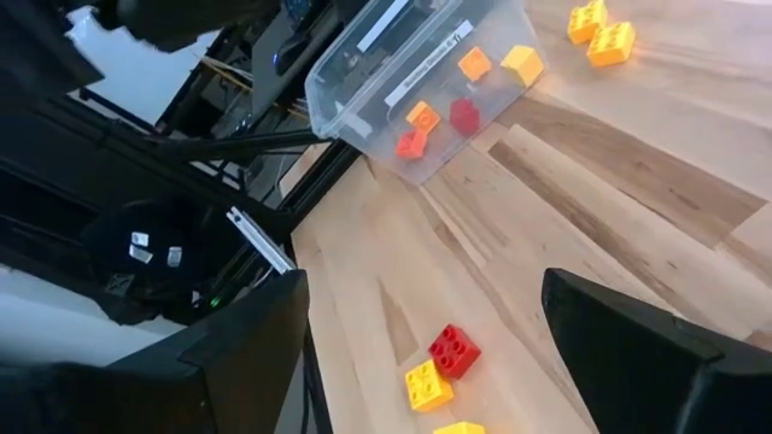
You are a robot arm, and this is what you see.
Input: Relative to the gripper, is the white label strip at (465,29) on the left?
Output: No.
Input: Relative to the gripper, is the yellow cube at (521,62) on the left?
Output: No.
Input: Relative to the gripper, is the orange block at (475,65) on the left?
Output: No.
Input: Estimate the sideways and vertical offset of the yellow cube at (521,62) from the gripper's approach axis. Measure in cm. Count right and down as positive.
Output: (12.6, -6.4)
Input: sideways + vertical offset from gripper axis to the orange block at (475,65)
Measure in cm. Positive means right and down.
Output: (7.4, -6.0)
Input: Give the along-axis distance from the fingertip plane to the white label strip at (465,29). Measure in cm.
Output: 31.5
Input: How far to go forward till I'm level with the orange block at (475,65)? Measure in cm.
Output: 33.7
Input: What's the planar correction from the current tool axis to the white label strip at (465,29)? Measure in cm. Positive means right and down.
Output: (5.7, -9.2)
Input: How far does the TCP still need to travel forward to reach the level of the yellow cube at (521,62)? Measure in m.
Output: 0.352
